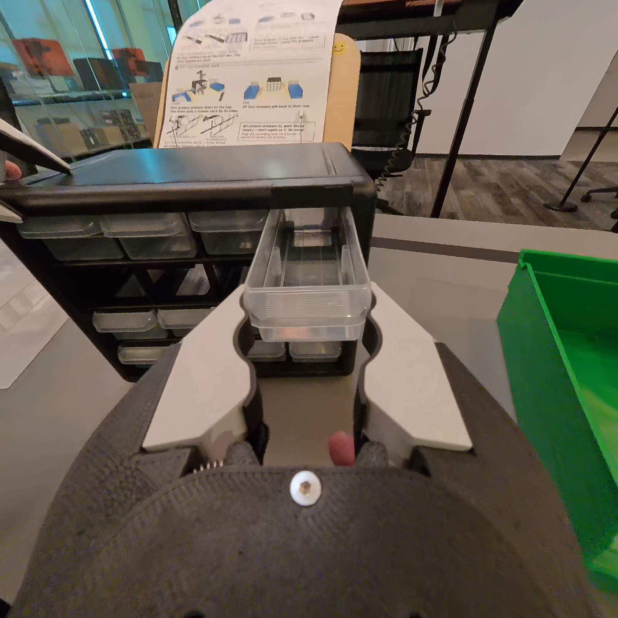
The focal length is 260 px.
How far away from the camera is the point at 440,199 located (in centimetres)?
186.7

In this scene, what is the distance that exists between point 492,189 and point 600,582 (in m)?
3.533

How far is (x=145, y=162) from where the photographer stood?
0.733 feet

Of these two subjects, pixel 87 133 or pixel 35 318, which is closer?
pixel 35 318

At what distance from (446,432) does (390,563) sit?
0.032 meters

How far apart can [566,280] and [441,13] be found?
5.347 feet

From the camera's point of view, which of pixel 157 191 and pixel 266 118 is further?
pixel 266 118

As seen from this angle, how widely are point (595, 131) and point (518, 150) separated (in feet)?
3.831

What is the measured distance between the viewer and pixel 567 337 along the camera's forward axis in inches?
13.37

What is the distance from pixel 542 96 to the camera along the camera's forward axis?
126.39 inches

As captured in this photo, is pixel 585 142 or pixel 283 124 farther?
pixel 585 142

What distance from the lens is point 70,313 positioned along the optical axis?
0.229m

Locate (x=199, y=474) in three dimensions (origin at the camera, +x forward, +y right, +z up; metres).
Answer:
(0.051, -0.022, -0.033)

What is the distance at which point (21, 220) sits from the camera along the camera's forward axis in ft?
0.560

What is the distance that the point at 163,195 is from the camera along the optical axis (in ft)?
0.551

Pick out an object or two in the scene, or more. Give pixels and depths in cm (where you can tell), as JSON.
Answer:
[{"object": "black cabinet", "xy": [187, 180], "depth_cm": 17.6}, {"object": "clear plastic drawer", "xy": [306, 277]}, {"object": "printed instruction sheet", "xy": [254, 77], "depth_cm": 42.9}, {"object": "green bin", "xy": [568, 301], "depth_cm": 32.7}]

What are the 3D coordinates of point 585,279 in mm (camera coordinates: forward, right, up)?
(307, 327, 35)

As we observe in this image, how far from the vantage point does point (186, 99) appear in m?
0.449
